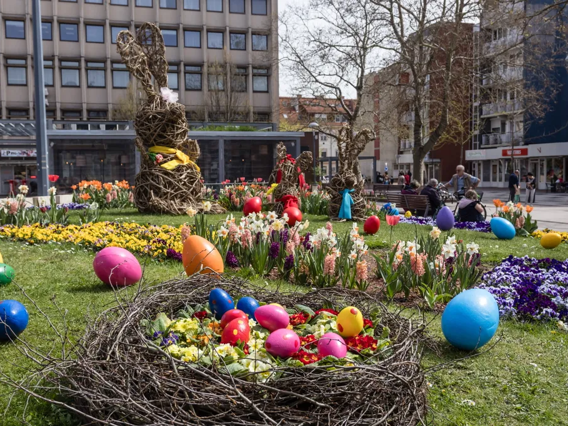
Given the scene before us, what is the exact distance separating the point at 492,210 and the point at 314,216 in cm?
876

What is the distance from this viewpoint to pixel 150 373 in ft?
8.16

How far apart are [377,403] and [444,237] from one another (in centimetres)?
781

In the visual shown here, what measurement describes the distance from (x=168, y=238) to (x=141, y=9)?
1623 inches

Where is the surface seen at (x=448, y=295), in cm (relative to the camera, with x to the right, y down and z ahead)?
(156, 78, 529)

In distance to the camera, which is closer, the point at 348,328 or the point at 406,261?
the point at 348,328

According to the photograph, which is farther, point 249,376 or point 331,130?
point 331,130

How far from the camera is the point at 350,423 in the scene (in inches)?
96.0

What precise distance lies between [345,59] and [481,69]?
6.12 metres

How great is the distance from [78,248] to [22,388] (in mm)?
5722

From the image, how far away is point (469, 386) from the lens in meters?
3.61

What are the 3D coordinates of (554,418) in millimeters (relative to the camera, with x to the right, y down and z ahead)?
(1554, 1180, 3230)

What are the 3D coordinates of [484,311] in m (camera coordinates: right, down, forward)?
(1.50, 0.74, 4.19)

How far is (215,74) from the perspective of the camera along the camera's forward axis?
1717 inches

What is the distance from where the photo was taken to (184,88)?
44856mm

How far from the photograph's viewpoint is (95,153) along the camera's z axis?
21895mm

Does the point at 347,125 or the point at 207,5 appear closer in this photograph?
the point at 347,125

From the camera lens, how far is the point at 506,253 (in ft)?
28.5

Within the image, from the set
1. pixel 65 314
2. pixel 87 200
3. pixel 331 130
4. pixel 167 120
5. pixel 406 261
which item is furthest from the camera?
pixel 331 130

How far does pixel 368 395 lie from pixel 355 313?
68 centimetres

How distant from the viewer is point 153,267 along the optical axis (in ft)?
22.0

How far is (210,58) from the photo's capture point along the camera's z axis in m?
45.5

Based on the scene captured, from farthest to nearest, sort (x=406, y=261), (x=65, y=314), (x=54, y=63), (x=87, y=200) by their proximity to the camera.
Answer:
(x=54, y=63) > (x=87, y=200) > (x=406, y=261) > (x=65, y=314)
